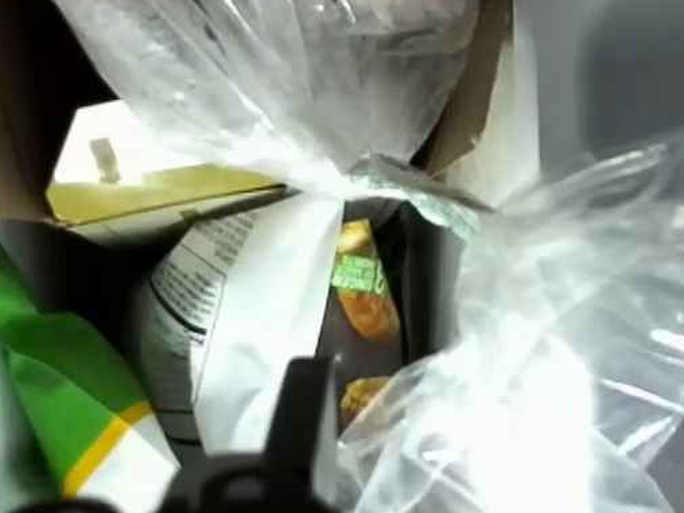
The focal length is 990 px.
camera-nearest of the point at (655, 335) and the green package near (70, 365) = point at (655, 335)
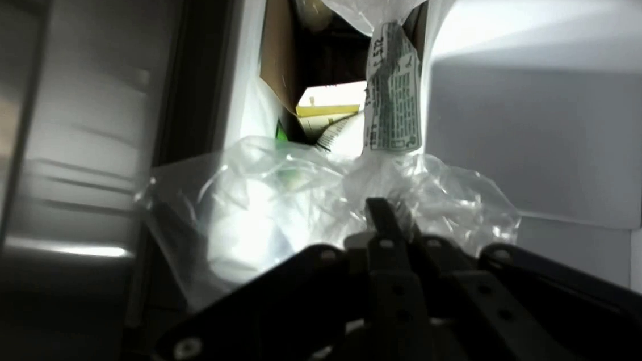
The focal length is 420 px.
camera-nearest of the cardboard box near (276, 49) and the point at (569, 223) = point at (569, 223)
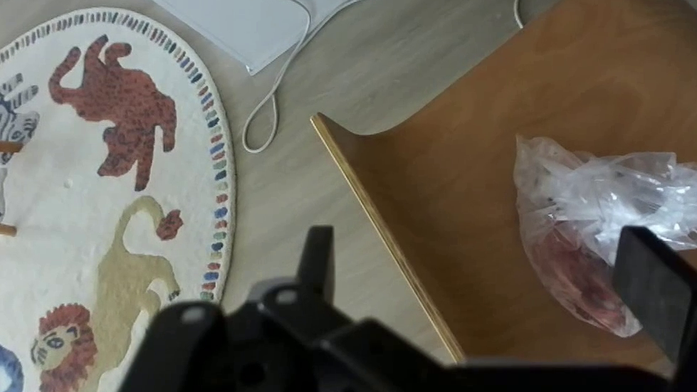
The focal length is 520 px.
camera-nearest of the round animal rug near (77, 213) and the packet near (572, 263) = packet
